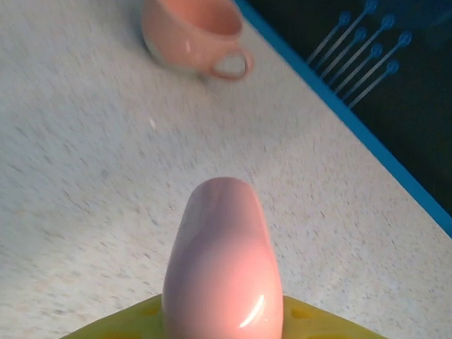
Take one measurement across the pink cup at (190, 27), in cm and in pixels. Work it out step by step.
True size ≈ 11.5 cm
Opposite edges: (142, 27), (242, 27)
Size in pixels = 242 - 142 = 100 px
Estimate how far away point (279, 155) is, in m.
0.44
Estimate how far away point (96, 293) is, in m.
0.25
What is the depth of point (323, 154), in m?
0.48
